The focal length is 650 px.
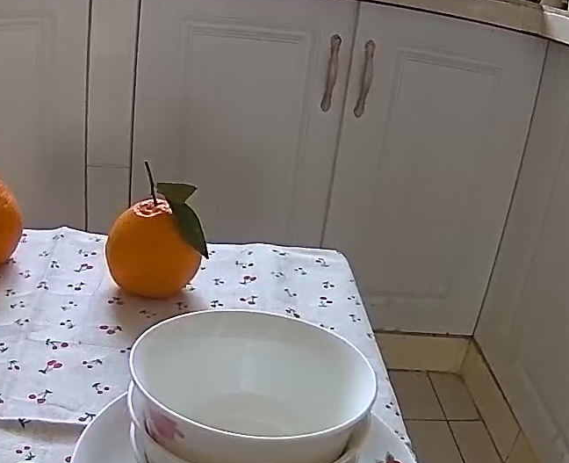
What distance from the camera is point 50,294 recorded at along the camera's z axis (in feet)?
1.75

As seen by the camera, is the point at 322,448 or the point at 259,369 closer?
the point at 322,448

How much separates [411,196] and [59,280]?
0.86 metres

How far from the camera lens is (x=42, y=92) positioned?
44.69 inches

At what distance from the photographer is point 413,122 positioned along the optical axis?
3.984 ft

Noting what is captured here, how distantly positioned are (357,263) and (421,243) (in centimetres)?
13.8

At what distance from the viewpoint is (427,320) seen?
1408 mm

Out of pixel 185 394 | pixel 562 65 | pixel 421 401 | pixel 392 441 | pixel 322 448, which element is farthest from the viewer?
pixel 421 401

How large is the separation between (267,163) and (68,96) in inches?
15.40

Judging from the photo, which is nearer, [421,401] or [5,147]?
[5,147]

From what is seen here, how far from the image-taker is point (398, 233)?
1309 mm

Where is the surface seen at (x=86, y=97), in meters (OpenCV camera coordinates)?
(-0.358, -0.252, 1.150)

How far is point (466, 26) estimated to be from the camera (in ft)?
3.74

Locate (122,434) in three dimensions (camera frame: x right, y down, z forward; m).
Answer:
(-0.091, 0.112, 0.345)

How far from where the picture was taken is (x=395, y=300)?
4.528 feet

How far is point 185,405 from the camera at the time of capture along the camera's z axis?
300 mm

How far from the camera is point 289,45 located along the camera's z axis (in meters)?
1.14

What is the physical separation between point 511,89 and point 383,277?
467mm

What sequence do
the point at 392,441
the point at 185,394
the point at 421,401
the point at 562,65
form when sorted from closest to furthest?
the point at 185,394 → the point at 392,441 → the point at 562,65 → the point at 421,401

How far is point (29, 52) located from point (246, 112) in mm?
415

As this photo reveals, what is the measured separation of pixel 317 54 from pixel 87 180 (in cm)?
48.9

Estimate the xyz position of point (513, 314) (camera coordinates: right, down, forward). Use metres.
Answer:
(0.460, 0.158, 1.253)

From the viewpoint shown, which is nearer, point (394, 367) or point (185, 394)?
point (185, 394)
